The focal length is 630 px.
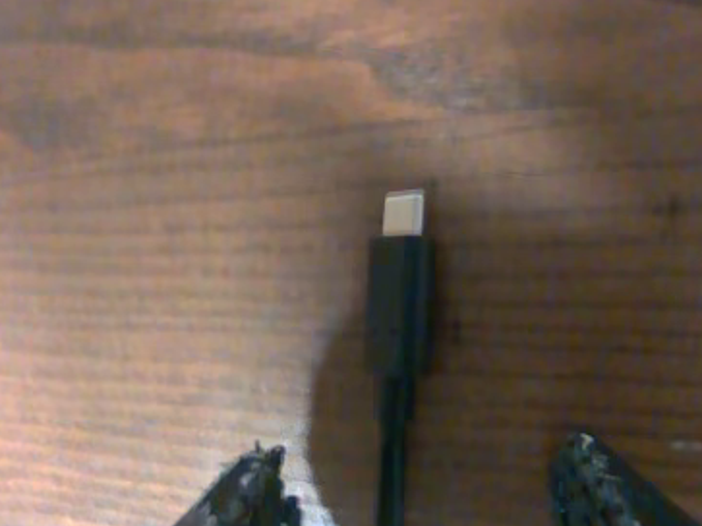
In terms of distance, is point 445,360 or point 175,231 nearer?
point 445,360

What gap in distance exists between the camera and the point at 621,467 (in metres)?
0.082

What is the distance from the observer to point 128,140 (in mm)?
128

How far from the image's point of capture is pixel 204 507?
78mm

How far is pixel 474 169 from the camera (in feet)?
0.338

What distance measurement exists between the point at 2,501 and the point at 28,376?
0.027 metres

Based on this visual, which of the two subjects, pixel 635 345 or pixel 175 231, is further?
pixel 175 231

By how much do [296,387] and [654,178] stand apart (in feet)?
0.225

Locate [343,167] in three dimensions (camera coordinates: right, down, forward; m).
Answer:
(-0.001, -0.017, 0.111)

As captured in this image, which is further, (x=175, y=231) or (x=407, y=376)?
(x=175, y=231)

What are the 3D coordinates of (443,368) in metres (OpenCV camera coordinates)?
(0.015, 0.017, 0.103)

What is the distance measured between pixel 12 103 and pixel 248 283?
70 millimetres

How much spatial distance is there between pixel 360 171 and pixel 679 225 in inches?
2.06

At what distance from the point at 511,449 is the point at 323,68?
7.3cm

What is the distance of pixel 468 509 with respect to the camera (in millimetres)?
100

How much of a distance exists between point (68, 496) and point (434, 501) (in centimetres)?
7.5

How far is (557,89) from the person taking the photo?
9.9cm

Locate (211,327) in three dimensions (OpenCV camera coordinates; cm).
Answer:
(-2.6, 1.2, 11.9)

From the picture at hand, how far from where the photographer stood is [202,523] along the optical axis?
74mm

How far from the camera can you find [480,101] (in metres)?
0.103

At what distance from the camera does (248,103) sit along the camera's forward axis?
0.119m
